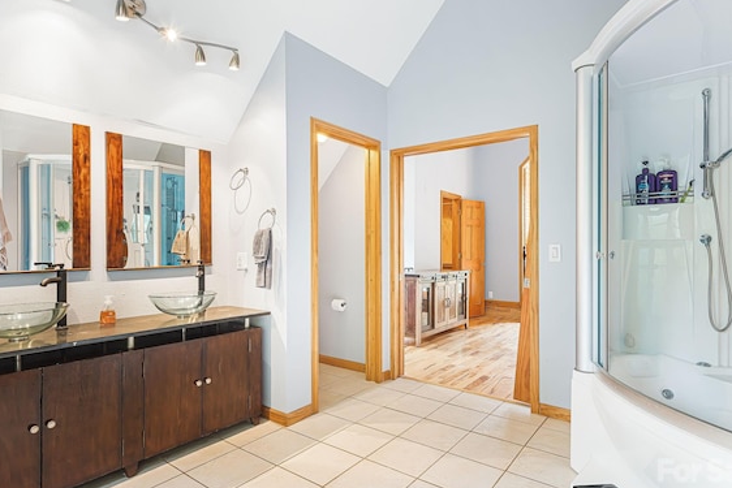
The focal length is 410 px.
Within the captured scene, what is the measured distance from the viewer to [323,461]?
227cm

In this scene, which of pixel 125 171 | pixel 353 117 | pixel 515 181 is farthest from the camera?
pixel 515 181

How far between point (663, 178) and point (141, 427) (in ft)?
10.9

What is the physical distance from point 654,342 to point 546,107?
170 centimetres

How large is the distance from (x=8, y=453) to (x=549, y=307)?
307 cm

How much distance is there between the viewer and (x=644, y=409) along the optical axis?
160 centimetres

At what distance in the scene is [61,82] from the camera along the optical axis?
233cm

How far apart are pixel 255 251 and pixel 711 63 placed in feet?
9.84

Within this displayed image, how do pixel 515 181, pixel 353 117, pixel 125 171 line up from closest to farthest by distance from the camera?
1. pixel 125 171
2. pixel 353 117
3. pixel 515 181

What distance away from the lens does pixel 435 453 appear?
2339 millimetres

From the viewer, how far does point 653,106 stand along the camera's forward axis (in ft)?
8.01

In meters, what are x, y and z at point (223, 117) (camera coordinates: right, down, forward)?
(-1.04, -0.92, 3.06)

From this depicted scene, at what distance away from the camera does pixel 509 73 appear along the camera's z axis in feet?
10.1

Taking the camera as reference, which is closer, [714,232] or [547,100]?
[714,232]

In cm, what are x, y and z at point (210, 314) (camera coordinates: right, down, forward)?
(-103, 47, 272)

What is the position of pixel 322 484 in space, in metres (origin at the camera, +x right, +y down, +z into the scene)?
(-0.22, 1.22, 2.04)

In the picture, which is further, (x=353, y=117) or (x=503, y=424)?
(x=353, y=117)

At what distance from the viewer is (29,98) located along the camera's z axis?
7.50ft

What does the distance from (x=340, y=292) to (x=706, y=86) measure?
10.2ft

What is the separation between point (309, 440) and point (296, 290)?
3.20 feet

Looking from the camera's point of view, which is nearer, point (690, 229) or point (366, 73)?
point (690, 229)

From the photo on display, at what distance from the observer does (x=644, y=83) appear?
239 centimetres

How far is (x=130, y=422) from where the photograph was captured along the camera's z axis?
84.0 inches
